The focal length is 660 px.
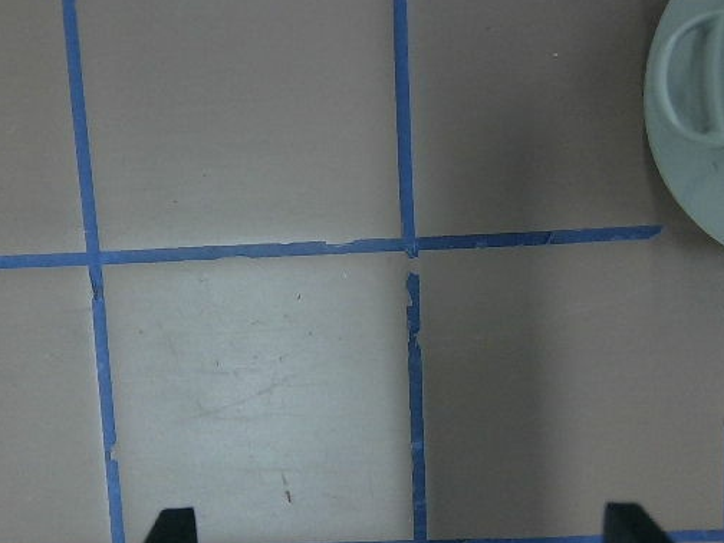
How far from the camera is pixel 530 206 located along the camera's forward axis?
1.622 feet

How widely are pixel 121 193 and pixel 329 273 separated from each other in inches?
6.60

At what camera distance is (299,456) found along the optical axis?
51.6cm

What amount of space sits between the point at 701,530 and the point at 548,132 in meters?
0.332

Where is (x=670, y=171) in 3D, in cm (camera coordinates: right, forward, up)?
(20.6, 45.1, 6.7)

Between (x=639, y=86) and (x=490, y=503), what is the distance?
332mm

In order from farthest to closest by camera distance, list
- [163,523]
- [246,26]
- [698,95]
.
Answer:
[246,26], [698,95], [163,523]

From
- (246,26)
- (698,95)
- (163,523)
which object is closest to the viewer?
(163,523)

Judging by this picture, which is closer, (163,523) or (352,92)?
(163,523)

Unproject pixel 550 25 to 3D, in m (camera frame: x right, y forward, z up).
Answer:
(0.135, 0.480, 0.176)

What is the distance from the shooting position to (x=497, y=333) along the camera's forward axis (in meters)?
0.505

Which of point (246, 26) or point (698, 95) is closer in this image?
point (698, 95)

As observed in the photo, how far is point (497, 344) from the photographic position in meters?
0.506

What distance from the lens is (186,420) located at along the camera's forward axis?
0.514m

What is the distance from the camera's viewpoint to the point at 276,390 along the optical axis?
0.510 metres

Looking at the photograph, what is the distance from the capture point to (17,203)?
0.496 meters

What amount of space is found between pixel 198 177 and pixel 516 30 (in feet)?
0.832

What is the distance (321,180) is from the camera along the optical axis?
493mm

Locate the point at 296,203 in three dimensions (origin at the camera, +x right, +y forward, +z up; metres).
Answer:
(-0.049, 0.495, 0.051)

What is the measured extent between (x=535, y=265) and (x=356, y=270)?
133 mm

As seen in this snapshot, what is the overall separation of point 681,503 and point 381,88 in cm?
39.3

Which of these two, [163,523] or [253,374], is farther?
[253,374]

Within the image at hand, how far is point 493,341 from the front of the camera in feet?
1.659
